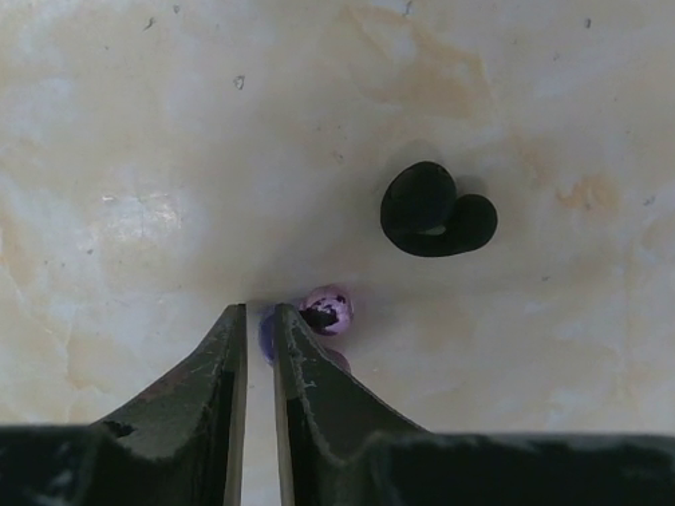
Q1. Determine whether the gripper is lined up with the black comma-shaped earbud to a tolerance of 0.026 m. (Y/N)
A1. N.

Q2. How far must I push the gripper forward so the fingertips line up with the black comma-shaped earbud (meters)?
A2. Around 0.009 m.

